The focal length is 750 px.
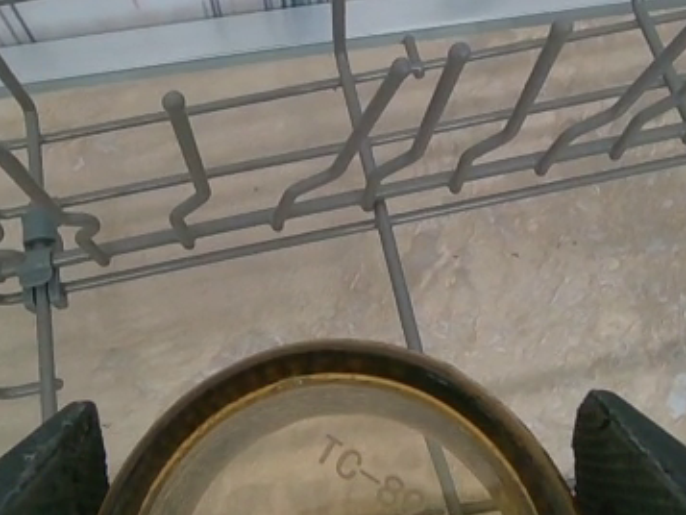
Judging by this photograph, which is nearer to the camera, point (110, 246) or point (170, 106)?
point (170, 106)

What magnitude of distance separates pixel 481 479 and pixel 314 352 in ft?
0.077

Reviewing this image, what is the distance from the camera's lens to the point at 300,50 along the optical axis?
321 mm

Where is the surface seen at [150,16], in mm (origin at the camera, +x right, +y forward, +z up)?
(-88, 331, 110)

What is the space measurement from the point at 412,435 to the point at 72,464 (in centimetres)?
3.9

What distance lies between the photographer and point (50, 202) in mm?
240

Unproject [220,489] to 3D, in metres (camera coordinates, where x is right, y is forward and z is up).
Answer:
(-0.015, 0.093, -0.027)

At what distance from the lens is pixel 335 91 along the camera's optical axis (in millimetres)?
298

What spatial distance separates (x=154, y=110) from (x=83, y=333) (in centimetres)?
9.4

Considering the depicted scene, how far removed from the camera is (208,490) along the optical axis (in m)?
0.092

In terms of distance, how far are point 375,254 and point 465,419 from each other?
19.0cm

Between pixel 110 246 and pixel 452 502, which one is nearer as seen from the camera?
pixel 452 502

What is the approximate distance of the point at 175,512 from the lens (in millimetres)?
88

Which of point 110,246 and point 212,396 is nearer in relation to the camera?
point 212,396

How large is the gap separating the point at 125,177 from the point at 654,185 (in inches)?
7.95

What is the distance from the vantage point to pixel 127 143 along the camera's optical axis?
29.4cm

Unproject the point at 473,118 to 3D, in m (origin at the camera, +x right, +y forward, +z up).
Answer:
(0.051, 0.288, 0.054)

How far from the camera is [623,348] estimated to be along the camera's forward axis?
0.860 ft

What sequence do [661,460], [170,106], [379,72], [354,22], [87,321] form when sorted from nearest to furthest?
[661,460], [170,106], [87,321], [379,72], [354,22]

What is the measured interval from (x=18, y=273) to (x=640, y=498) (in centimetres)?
20.0

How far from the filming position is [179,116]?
169mm

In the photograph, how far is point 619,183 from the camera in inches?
11.17

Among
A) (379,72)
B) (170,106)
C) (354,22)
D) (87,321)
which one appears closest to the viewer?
(170,106)
